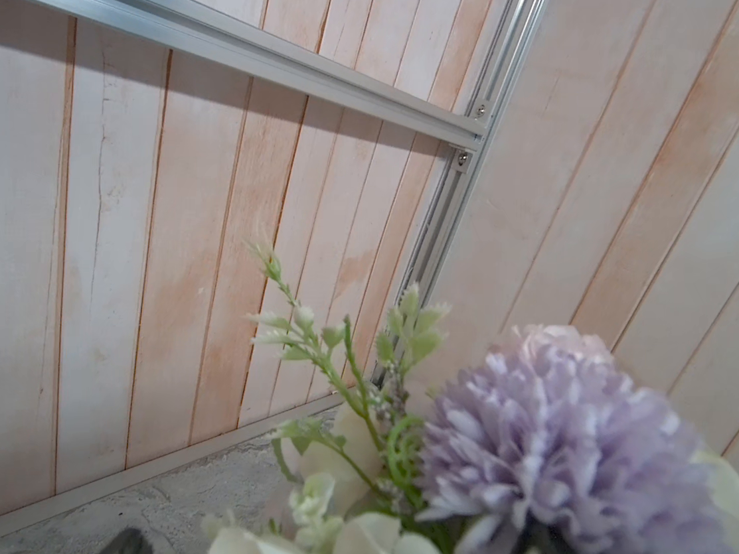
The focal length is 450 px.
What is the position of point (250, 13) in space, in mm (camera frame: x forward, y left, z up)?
(363, 99, 201)

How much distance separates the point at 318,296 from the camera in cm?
56.6

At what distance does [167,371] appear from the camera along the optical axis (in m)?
0.432

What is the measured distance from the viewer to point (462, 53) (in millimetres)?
575

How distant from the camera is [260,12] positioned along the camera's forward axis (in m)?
0.369

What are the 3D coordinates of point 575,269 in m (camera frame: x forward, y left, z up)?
(0.591, -0.257, 0.008)

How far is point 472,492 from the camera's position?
3.71 inches

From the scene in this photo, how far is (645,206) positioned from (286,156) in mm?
414

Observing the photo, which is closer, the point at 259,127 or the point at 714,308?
the point at 259,127

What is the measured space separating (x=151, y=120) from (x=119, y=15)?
0.092 meters

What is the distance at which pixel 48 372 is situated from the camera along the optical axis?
0.342 metres

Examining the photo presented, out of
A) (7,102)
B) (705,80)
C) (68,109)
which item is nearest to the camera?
(7,102)

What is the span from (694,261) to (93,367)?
621mm

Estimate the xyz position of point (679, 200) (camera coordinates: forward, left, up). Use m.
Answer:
(0.527, -0.339, 0.078)

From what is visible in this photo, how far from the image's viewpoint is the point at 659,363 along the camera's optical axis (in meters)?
0.544

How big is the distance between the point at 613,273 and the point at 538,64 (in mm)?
267

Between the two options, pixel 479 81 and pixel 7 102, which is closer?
pixel 7 102

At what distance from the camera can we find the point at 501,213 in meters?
0.641

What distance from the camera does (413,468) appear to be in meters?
0.105

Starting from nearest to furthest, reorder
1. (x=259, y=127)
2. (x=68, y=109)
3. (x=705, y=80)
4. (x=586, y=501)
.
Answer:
(x=586, y=501) < (x=68, y=109) < (x=259, y=127) < (x=705, y=80)

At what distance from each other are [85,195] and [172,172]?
0.227ft

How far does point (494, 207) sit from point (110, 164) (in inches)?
19.28

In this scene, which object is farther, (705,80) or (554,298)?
(554,298)
